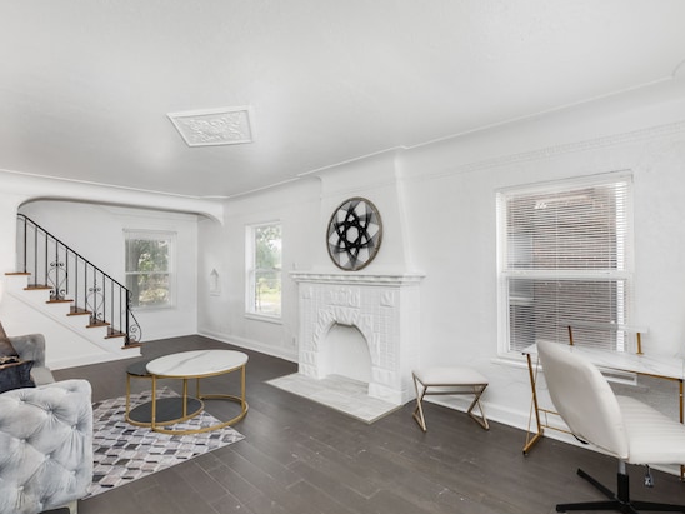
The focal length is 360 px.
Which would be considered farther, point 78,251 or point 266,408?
point 78,251

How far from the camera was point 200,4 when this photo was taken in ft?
5.27

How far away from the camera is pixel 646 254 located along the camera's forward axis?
2681mm

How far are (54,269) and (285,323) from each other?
12.5 ft

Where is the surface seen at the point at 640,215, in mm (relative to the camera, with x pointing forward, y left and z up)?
(2704, -2143, 296)

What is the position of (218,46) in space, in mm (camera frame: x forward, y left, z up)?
(1927, 666, 1120)

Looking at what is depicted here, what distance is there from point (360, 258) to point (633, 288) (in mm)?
2425

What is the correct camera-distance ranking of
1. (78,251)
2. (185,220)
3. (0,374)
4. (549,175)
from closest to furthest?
(0,374) < (549,175) < (78,251) < (185,220)

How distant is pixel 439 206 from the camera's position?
3729 mm

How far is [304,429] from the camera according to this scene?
3089mm

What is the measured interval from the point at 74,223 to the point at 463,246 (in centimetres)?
603

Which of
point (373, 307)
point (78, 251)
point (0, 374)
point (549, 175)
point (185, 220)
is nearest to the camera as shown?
point (0, 374)

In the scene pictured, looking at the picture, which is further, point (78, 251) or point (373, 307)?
point (78, 251)

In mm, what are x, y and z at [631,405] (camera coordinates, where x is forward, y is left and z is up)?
(2329, -1800, -929)

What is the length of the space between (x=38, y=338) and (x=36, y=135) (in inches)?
75.5

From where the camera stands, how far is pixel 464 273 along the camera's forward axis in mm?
3551

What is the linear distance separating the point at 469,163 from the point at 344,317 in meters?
2.10

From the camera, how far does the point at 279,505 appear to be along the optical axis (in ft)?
6.92

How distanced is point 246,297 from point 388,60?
15.8ft

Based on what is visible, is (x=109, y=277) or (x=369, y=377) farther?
(x=109, y=277)

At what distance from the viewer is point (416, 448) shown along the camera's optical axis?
2.79 metres

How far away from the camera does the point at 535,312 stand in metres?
3.23

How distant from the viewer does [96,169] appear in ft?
13.9
